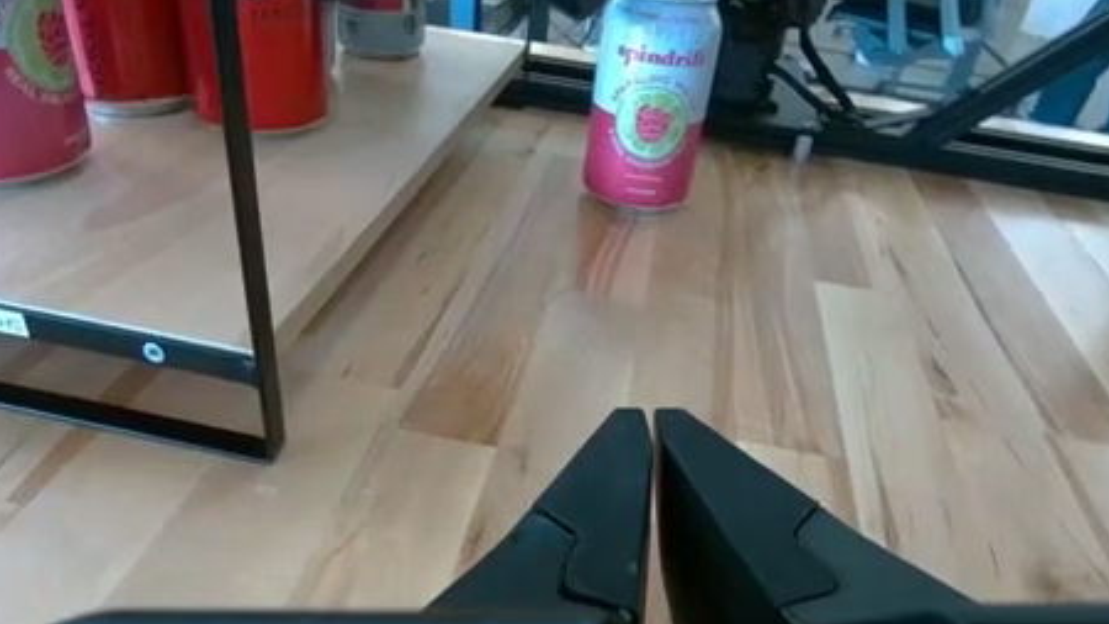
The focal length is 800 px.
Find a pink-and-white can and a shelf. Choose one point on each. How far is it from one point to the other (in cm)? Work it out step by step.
Pink-and-white can: pixel (651, 92), depth ≈ 43.0 cm
Shelf: pixel (161, 228), depth ≈ 30.7 cm
Offset in the image plane ≈ 21.7 cm
Depth offset = 43.0 − 30.7 = 12.3 cm
Distance = √(offset in the image plane² + depth offset²) = √(21.7² + 12.3²) = 24.9 cm
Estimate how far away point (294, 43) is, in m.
0.38
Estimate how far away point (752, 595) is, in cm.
6.4
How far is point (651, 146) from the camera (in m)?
0.45
